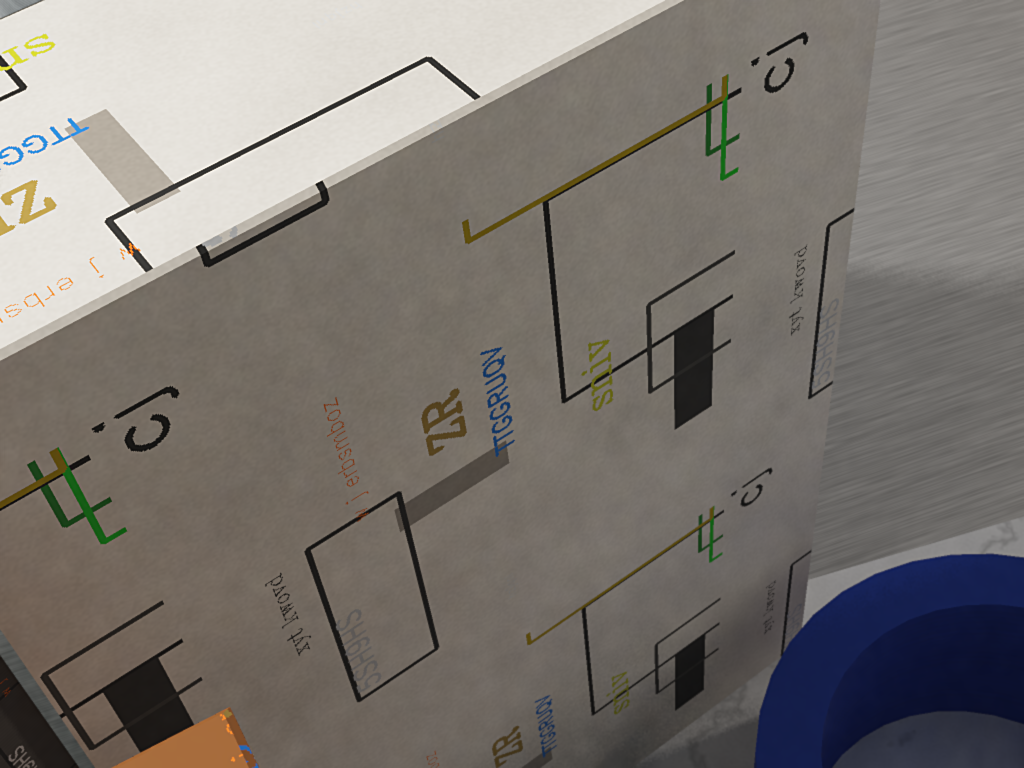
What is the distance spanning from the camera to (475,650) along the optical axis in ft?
0.85

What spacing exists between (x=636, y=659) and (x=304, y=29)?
16.5 centimetres

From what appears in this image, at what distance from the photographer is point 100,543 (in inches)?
7.24

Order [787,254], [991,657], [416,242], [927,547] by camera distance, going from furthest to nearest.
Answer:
1. [927,547]
2. [991,657]
3. [787,254]
4. [416,242]

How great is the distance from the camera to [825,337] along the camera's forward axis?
0.885ft

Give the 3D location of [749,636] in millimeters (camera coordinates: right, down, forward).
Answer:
(56, 59, 336)

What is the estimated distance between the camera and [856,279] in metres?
0.44

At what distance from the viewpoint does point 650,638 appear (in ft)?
0.99

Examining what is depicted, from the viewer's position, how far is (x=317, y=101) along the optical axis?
181mm

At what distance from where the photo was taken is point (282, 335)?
7.14 inches

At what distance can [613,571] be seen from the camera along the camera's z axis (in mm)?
274

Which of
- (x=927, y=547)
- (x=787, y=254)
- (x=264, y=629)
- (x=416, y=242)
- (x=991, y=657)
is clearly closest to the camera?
(x=416, y=242)

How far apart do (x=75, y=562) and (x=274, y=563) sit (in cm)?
3.3

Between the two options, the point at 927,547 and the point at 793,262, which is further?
the point at 927,547

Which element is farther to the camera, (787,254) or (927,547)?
(927,547)

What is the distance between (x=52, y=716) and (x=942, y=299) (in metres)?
0.28

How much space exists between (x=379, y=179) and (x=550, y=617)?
0.12m

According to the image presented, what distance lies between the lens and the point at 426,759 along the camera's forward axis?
274mm

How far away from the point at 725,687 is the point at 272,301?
0.20 meters

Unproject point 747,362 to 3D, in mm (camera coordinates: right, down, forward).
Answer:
(42, -4, 257)

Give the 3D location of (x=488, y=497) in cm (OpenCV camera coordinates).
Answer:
(-0.4, 1.8, 23.2)

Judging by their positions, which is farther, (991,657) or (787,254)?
(991,657)
